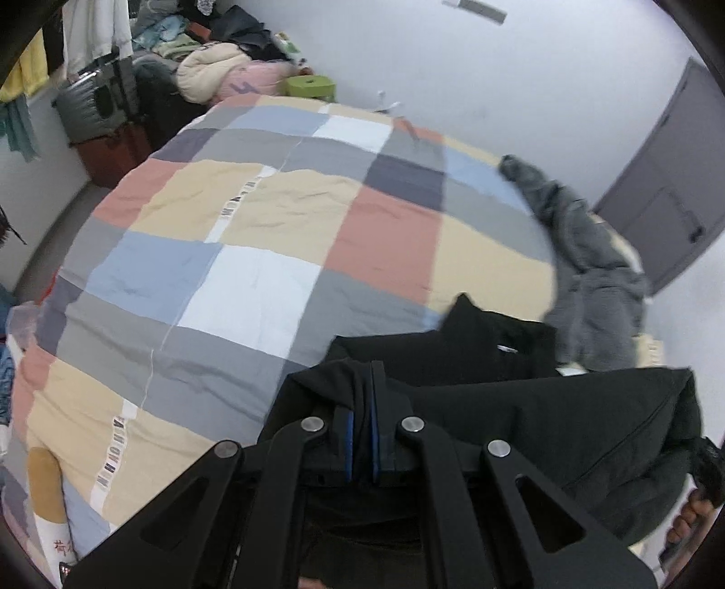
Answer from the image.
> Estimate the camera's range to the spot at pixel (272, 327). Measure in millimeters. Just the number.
364
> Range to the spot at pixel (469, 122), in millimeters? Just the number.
1365
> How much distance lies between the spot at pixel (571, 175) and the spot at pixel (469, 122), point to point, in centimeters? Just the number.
81.1
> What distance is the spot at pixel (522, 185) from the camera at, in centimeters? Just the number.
63.9
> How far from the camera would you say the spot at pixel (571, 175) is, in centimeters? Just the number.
135.6
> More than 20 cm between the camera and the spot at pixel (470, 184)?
Yes
